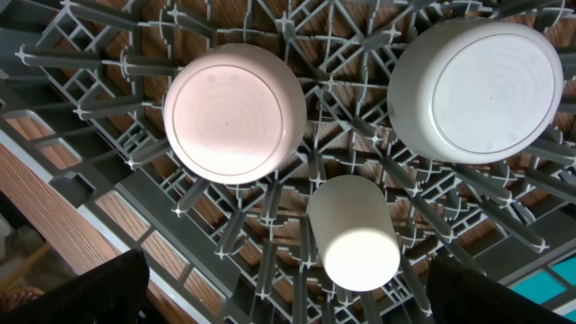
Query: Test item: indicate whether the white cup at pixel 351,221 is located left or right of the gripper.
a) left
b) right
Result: b) right
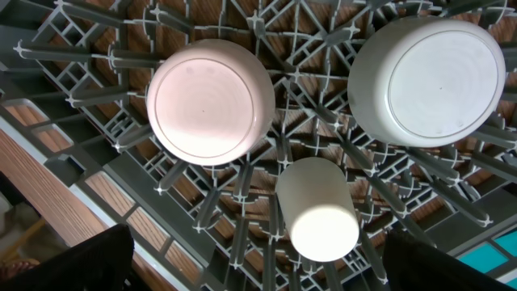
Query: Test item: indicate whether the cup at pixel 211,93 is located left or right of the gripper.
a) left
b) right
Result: a) left
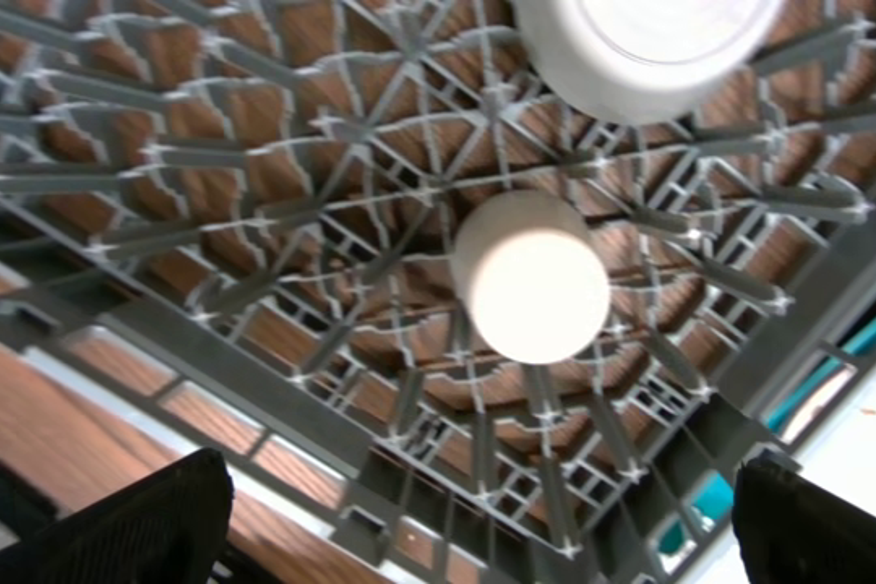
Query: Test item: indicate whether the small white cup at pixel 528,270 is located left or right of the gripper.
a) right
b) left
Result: a) right
